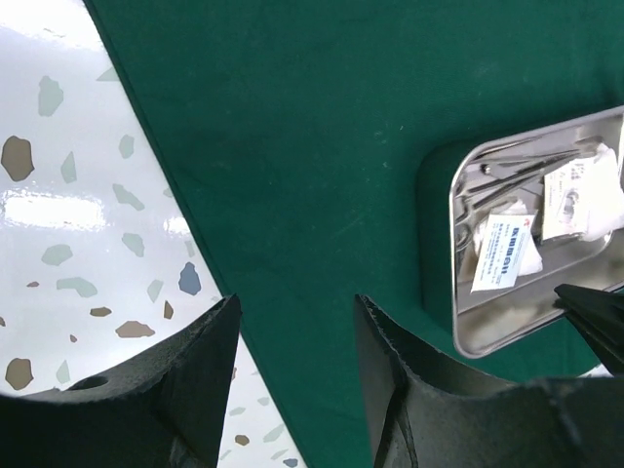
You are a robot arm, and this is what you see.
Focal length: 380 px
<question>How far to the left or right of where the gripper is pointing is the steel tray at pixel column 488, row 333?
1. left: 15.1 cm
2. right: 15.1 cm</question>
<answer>2. right: 15.1 cm</answer>
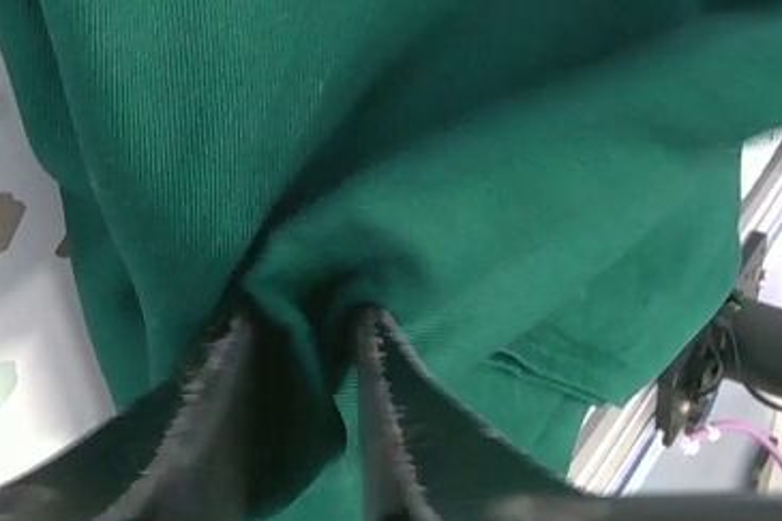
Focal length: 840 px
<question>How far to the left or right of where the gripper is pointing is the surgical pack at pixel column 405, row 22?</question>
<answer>Right: 1.8 cm.</answer>
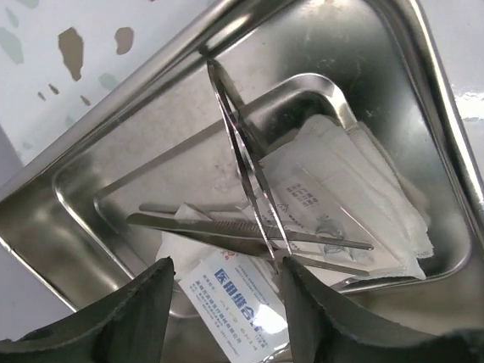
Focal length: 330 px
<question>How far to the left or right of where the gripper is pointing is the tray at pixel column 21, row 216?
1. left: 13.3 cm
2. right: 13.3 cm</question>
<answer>1. left: 13.3 cm</answer>
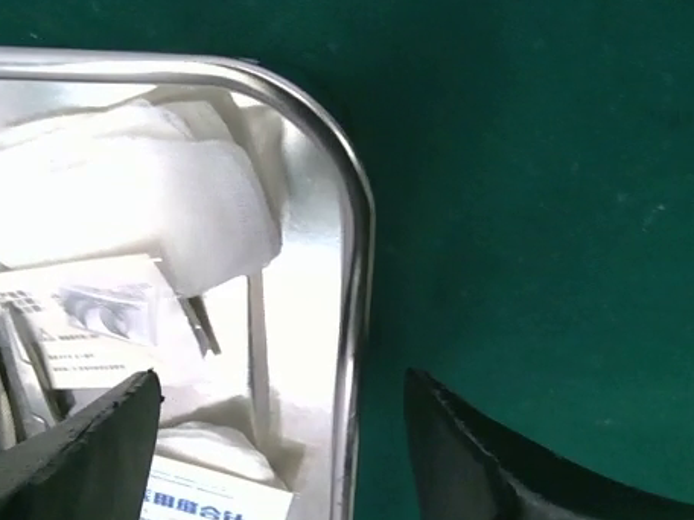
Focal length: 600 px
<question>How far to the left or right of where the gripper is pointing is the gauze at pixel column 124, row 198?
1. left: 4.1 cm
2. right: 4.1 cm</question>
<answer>1. left: 4.1 cm</answer>
